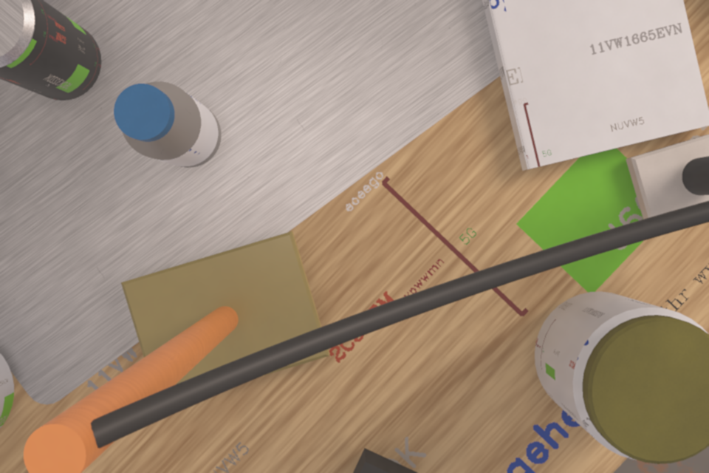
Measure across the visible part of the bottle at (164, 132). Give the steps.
Physical size ≈ 4.3 cm
Edge pixels: (155, 159), (179, 88)
Size in the image = √((179 - 155)² + (159 - 88)²) = 75 px
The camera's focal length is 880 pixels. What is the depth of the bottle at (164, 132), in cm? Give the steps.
Distance = focal length · physical size / size in the image = 880 · 4.3 / 75 = 50.5 cm
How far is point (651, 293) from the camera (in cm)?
60.6
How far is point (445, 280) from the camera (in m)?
0.606
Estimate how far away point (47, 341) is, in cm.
60.6
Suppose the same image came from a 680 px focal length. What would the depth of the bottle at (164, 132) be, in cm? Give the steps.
Distance = focal length · physical size / size in the image = 680 · 4.3 / 75 = 39.0 cm
